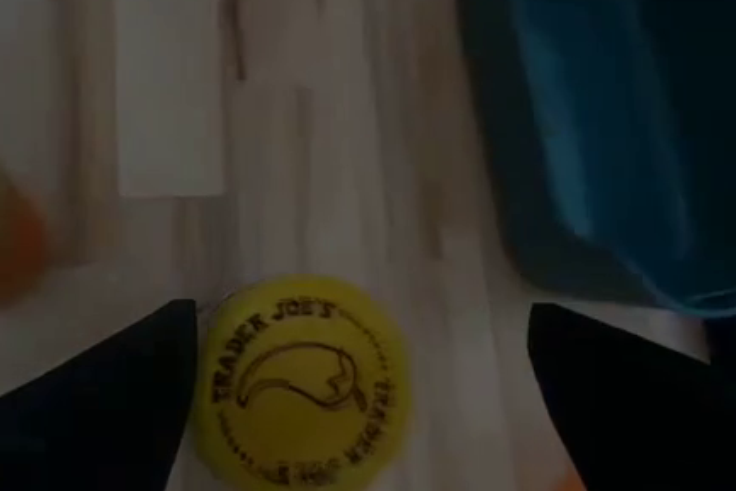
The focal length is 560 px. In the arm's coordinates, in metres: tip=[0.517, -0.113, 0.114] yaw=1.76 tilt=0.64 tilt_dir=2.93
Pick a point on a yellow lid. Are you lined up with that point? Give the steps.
Yellow lid: pixel (301, 388)
Going straight down, the gripper lands at: (360, 327)
Offset right in the image ≈ -0.013 m
Offset up in the image ≈ -0.013 m
Image right, in the arm's axes = (cos(yaw), sin(yaw)) = (cos(1.76), sin(1.76)) = (-0.188, 0.982)
Image up, in the arm's axes = (-sin(yaw), cos(yaw)) = (-0.982, -0.188)
Move = offset right × image right + offset up × image up = -0.013 × (-0.188, 0.982) + (-0.013) × (-0.982, -0.188) = (0.015, -0.010) m
Goal = tip + move = (0.517, -0.113) + (0.015, -0.010) = (0.532, -0.123) m
Distance to move = √(0.015² + (-0.010)²) = 0.018 m
Lined up (within 0.02 m)? 0.018 < 0.02, so yes
